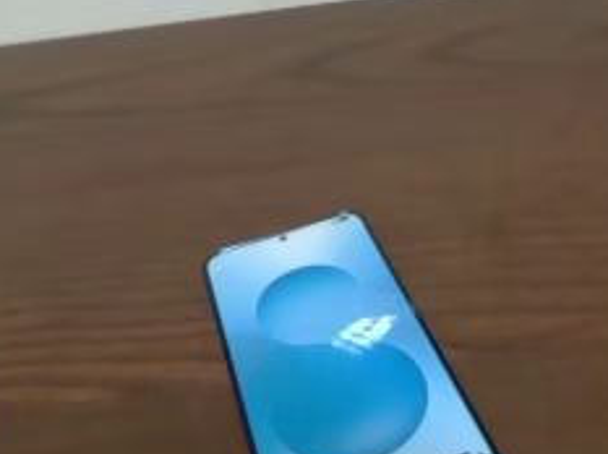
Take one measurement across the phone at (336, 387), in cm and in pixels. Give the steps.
Physical span ≈ 7.2 cm
Opposite edges: (247, 424), (436, 348)
Apparent span = √((436 - 247)² + (424 - 348)²) = 204 px
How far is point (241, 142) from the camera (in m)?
0.467
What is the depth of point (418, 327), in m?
0.319
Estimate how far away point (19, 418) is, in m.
0.317
